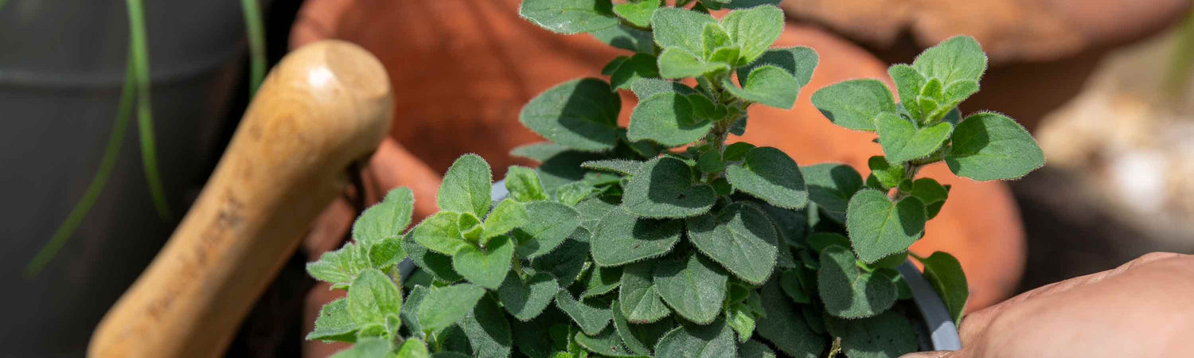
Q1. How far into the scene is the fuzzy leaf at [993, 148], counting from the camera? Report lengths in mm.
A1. 285

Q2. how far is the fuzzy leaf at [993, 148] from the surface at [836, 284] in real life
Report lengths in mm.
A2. 54

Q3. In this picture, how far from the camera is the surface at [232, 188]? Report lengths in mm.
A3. 371

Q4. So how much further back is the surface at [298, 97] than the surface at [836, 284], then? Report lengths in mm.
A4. 53

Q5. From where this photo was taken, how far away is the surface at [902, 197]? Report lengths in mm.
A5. 300

